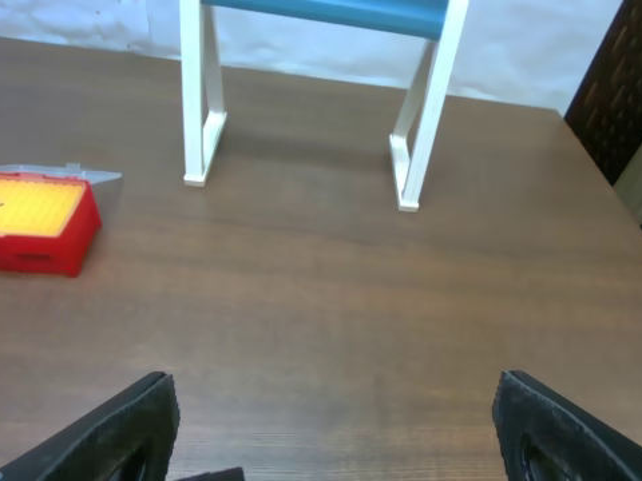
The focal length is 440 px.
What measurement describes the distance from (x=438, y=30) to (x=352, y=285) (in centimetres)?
29.4

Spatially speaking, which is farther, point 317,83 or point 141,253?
point 317,83

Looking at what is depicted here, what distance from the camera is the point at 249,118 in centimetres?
69.4

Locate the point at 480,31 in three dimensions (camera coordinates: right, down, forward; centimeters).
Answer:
(28.4, -37.2, 76.6)

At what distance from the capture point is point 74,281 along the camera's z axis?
45.2cm

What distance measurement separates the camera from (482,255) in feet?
1.794

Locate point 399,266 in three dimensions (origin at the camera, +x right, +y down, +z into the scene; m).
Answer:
(0.093, 0.031, 0.517)

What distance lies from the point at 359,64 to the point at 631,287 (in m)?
0.566

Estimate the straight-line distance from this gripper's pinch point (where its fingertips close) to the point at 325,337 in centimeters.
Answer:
34.8

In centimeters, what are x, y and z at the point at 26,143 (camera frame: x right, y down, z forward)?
(-38.8, -12.8, 58.7)

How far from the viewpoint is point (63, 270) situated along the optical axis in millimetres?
446

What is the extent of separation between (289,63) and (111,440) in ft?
2.652

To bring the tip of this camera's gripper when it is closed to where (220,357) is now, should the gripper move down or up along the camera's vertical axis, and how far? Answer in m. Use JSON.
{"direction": "down", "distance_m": 0.079}

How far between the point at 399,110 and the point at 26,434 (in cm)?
68.1

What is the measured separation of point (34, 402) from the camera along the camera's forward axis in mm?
366

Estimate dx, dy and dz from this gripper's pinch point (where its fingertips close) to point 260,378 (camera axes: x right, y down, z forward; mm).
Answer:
(-59, 96, 304)

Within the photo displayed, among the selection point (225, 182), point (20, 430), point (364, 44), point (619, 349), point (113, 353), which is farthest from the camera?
point (364, 44)

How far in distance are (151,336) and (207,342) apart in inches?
2.09

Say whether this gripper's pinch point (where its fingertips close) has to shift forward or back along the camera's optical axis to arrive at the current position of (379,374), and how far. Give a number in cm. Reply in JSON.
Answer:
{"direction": "forward", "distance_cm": 32.0}

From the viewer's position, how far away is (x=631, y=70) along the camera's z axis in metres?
0.824

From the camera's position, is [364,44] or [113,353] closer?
[113,353]

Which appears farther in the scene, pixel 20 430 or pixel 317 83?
pixel 317 83

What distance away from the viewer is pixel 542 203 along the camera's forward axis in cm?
63.8

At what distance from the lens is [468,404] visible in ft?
1.344

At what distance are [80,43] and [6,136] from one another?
0.278m

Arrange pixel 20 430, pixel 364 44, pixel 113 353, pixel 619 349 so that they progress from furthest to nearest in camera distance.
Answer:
pixel 364 44 > pixel 619 349 > pixel 113 353 > pixel 20 430

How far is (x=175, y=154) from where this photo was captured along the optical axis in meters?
0.608
